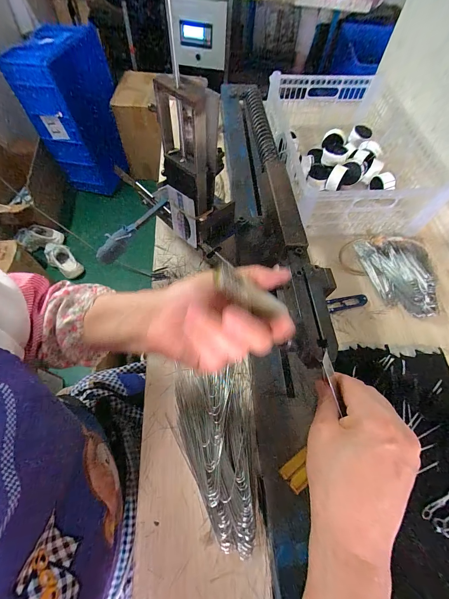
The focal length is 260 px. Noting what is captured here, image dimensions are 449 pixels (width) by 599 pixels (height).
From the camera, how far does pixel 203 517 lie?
306mm

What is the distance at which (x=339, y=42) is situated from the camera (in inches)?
60.98

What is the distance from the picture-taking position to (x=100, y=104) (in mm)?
1268

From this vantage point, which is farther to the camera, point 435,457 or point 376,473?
point 435,457

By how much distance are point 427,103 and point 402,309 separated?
1.490ft

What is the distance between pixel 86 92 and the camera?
3.853ft

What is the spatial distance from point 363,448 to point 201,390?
0.791 feet

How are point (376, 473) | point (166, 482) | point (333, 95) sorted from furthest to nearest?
point (333, 95)
point (166, 482)
point (376, 473)

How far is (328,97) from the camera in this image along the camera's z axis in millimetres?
646

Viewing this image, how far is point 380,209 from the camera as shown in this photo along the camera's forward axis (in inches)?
19.28

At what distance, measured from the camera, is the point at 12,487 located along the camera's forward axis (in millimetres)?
152

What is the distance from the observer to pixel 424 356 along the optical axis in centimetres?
40.9

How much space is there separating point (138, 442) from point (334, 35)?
2113mm

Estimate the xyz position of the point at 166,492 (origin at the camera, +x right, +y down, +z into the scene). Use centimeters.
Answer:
(-7.6, 25.3, 31.7)

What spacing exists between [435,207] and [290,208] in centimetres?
33.3

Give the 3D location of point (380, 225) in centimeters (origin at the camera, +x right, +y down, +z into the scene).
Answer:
(31.2, -14.4, 53.5)

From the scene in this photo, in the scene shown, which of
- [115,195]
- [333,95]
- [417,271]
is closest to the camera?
[417,271]

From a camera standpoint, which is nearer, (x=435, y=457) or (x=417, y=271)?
(x=435, y=457)

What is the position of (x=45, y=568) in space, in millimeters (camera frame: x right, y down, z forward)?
(-123, 186, 163)

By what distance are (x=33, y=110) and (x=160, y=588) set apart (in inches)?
70.91

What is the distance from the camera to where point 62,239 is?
51.93 inches

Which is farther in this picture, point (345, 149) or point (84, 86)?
point (84, 86)

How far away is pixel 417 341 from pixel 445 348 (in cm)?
4.9
